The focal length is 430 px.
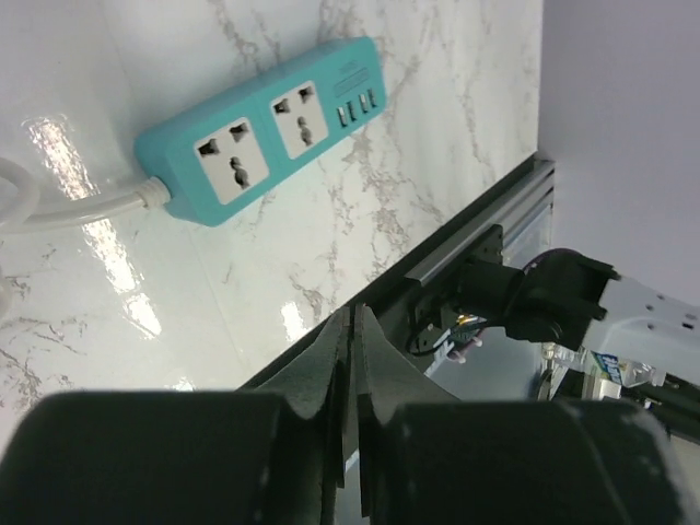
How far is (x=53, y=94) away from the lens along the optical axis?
0.177 metres

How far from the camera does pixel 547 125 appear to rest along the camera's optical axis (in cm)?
64.7

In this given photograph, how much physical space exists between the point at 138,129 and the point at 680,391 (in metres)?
1.420

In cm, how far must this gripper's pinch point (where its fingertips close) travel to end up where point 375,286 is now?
23.7

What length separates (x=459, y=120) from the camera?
42.8 centimetres

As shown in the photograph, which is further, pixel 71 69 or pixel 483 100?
pixel 483 100

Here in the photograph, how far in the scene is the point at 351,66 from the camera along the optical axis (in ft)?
0.853

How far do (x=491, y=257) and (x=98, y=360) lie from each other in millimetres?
440

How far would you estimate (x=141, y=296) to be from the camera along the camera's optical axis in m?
0.224

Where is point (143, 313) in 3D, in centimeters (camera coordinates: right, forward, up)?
(-11.3, 22.7, -2.6)

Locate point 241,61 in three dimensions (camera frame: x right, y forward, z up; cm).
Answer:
(-6.4, 23.7, 11.3)

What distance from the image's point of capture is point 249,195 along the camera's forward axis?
0.226m

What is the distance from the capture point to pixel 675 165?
0.570 meters

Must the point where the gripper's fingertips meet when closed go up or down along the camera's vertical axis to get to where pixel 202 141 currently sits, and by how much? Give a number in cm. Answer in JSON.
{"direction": "up", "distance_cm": 7.6}

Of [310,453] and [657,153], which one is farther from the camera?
[657,153]

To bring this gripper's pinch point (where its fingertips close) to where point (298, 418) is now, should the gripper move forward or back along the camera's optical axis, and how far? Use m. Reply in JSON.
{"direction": "back", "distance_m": 0.108}

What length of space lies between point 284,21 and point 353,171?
0.112 metres

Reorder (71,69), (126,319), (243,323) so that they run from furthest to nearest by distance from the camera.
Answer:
(243,323), (126,319), (71,69)

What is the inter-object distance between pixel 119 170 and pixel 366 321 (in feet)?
0.497

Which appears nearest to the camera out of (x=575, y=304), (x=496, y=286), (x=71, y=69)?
(x=71, y=69)

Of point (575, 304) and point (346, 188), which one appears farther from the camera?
point (575, 304)

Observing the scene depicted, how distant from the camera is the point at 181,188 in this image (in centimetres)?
19.8

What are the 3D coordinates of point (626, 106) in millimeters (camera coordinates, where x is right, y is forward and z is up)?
(363, 571, 212)

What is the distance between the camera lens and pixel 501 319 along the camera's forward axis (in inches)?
17.13

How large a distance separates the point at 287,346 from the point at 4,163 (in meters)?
0.198

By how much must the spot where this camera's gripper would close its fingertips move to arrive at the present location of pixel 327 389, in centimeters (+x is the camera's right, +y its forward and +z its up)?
(-0.4, -6.9, -0.5)

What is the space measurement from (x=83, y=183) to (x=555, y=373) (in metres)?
0.994
